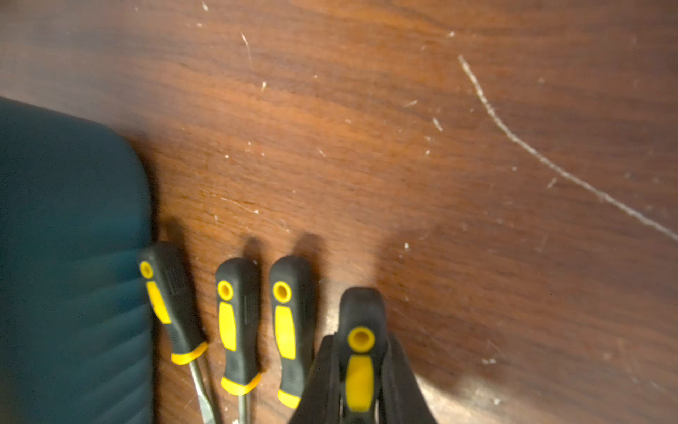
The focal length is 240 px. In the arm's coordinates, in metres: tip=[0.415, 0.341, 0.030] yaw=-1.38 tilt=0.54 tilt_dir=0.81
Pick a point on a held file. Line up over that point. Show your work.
Held file: at (361, 315)
Where the gripper would land: (359, 351)
Error right in the image: about 0.007 m
Error up in the image: about 0.023 m
Image right, in the arm's axes = (cos(yaw), sin(yaw)) = (cos(-1.38), sin(-1.38)) = (0.190, -0.982)
Image up, in the arm's axes = (-sin(yaw), cos(yaw)) = (0.982, 0.190)
Move = error right * image right + error up * image up = 0.007 * (0.190, -0.982) + 0.023 * (0.982, 0.190) = (0.024, -0.003) m
Goal = tip + move = (0.415, 0.341) + (0.024, -0.003) = (0.439, 0.338) m
Distance to move = sqrt(0.024^2 + (-0.003)^2) = 0.024 m
Lined up before the move (within 0.02 m)? 0.024 >= 0.02, so no
